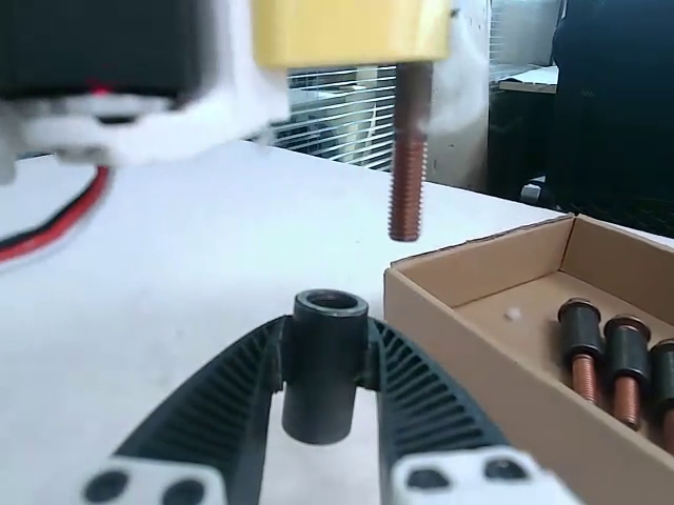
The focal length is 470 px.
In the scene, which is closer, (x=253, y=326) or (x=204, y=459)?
(x=204, y=459)

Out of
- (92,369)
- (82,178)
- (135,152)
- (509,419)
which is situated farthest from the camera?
(82,178)

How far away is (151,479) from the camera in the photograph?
0.07 metres

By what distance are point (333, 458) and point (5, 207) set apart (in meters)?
0.45

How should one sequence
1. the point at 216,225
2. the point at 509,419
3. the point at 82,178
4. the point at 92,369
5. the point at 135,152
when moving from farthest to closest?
the point at 82,178 → the point at 216,225 → the point at 92,369 → the point at 509,419 → the point at 135,152

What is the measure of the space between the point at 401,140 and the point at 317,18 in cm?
5.8

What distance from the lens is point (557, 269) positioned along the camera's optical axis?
0.34 m

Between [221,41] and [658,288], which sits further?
[658,288]

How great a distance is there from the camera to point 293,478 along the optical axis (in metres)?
0.20

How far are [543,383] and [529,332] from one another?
101mm

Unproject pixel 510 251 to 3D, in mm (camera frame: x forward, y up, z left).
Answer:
(307, 1, -104)

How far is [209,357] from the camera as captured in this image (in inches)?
10.38

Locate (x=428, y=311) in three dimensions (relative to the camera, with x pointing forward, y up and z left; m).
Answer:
(0.229, -0.029, -0.039)

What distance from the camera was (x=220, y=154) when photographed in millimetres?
666

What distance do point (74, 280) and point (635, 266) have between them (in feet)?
1.24

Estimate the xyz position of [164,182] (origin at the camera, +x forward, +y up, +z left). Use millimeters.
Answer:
(548, 81, 211)

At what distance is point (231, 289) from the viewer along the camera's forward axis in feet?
1.08

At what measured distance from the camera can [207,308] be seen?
0.31m

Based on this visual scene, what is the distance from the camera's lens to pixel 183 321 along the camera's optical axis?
294 mm

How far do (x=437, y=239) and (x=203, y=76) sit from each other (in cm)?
34.7

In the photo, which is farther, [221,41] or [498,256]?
[498,256]

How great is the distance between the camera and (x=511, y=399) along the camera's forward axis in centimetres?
19.5

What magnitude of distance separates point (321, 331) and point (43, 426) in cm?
17.7
